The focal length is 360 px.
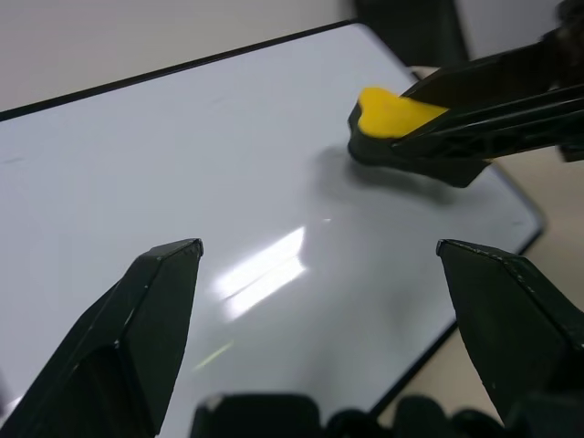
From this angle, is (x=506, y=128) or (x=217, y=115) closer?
(x=506, y=128)

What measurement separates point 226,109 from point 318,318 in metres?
0.121

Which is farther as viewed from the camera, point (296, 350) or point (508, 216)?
point (508, 216)

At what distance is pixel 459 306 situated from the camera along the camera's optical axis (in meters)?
0.093

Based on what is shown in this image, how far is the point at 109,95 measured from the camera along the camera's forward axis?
0.186 metres

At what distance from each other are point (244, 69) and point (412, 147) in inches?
4.53

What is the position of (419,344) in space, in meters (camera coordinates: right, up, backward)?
(0.060, -0.058, -0.167)

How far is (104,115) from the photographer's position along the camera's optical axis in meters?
0.175

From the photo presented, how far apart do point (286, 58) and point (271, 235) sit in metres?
0.123

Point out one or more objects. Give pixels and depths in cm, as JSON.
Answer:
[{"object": "eraser", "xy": [393, 111], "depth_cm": 16.6}]

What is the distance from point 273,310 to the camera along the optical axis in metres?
0.157

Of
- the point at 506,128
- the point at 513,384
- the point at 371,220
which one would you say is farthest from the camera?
the point at 371,220

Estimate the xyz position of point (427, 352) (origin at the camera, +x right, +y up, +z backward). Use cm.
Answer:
(6.3, -6.1, -16.7)

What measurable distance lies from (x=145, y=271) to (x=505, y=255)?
0.252 feet

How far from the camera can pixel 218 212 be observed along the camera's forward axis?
170mm

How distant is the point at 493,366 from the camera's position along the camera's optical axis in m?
0.077

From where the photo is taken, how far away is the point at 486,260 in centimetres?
8.1

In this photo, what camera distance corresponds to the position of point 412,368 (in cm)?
16.2
